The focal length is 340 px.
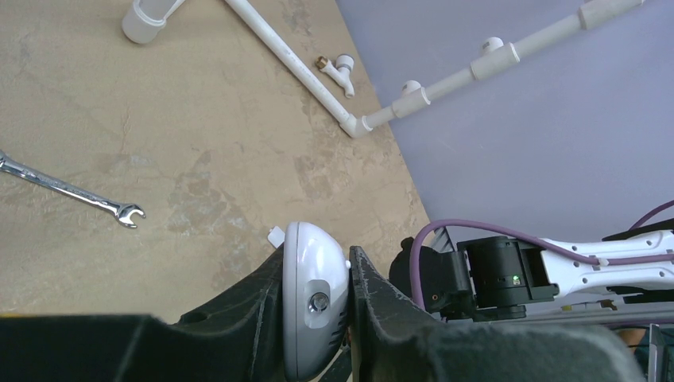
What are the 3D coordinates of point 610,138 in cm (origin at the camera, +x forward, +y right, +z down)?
(69.1, 54.8, -11.4)

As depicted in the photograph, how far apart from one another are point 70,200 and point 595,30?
87.8 cm

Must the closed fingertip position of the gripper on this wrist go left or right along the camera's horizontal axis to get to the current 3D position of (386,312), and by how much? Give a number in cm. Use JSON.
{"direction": "right", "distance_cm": 1.8}

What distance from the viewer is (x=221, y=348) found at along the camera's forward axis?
0.05m

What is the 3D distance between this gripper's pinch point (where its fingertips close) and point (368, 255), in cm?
49.5

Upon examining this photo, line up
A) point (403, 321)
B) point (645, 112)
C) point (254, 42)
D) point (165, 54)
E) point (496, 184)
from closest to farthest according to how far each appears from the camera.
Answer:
1. point (403, 321)
2. point (165, 54)
3. point (254, 42)
4. point (645, 112)
5. point (496, 184)

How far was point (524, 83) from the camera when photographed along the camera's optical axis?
2.423 feet

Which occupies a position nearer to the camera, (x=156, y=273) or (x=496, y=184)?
(x=156, y=273)

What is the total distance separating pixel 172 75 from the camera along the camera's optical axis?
42.8 centimetres

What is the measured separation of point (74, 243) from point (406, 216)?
622 mm

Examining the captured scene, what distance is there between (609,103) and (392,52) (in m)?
0.48

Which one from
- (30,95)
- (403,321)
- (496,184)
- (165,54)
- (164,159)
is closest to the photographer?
(403,321)

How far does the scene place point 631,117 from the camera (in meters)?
0.67

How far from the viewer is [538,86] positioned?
0.73 metres

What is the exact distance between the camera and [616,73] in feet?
2.16

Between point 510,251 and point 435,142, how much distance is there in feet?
1.83

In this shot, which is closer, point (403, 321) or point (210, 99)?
point (403, 321)

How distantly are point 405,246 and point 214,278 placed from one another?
222 millimetres

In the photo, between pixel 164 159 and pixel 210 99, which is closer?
pixel 164 159

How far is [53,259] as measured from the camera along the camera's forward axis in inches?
11.28

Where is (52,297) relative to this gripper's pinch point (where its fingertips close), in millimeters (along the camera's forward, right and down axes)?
(131, -232, 61)

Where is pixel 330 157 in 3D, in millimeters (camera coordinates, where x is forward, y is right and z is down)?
(631, -22, -66)

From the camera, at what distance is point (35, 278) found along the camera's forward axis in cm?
27.4

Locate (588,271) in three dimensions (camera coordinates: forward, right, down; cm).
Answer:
(35.6, 26.0, 8.2)

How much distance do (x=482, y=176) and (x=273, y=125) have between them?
1.787ft

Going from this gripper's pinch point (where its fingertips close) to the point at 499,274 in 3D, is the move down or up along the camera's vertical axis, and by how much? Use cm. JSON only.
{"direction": "down", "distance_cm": 5.8}

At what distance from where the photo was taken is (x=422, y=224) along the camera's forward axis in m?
0.84
